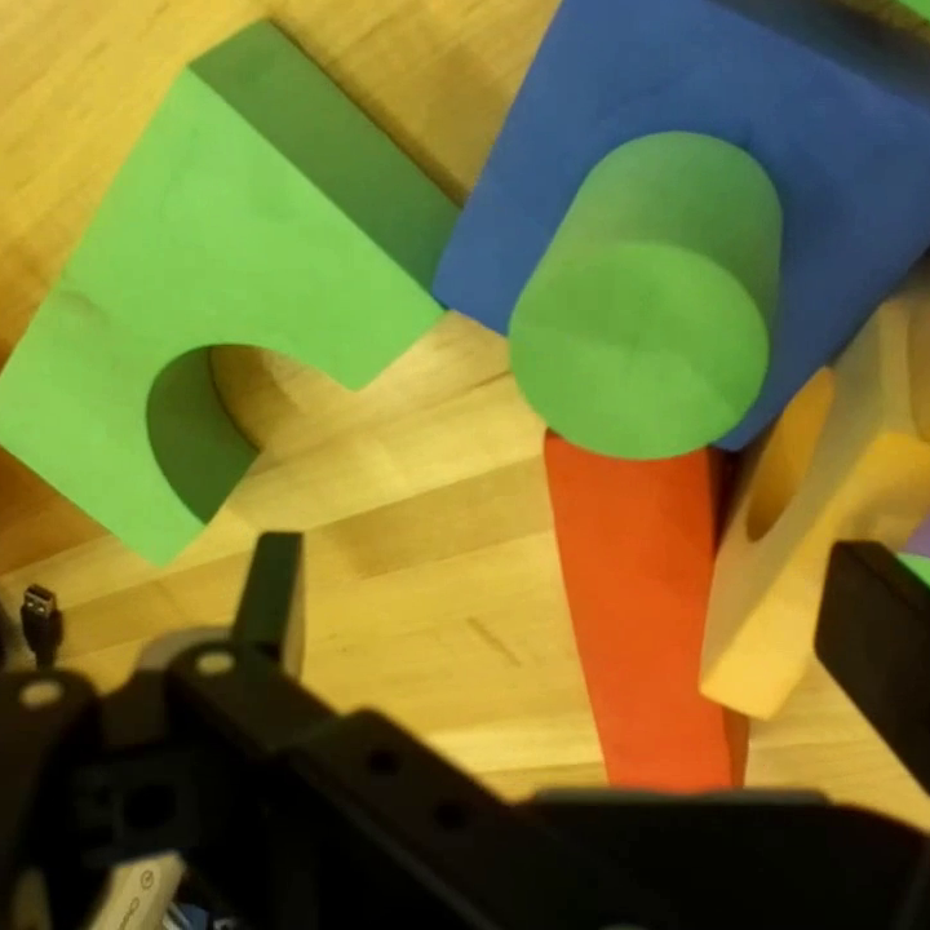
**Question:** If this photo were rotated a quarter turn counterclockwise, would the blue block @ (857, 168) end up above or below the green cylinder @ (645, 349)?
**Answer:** above

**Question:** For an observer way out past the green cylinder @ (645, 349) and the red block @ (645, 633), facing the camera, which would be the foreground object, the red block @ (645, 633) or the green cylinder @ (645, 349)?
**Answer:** the red block

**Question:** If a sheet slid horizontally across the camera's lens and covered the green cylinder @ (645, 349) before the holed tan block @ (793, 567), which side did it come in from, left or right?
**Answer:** left

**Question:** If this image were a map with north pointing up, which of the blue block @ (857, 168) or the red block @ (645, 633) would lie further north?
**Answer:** the blue block

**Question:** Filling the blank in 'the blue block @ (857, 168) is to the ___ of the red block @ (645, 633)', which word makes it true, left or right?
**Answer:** right

